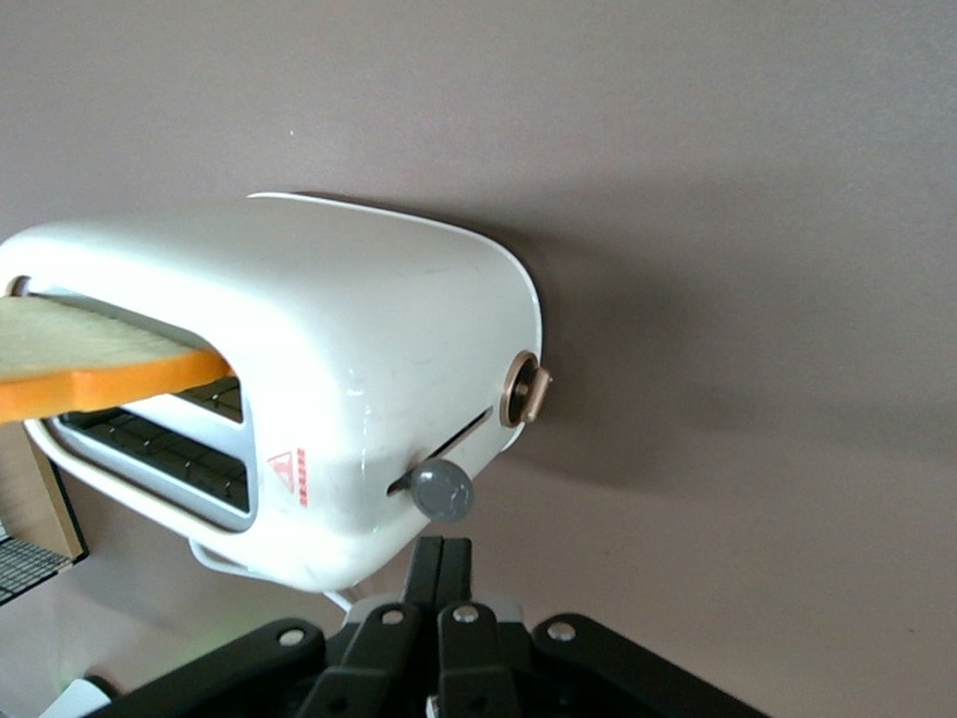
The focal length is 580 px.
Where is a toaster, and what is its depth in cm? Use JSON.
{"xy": [377, 332], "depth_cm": 20.4}
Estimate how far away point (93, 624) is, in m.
0.72
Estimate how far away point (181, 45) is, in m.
0.37
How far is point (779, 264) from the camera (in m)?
0.26
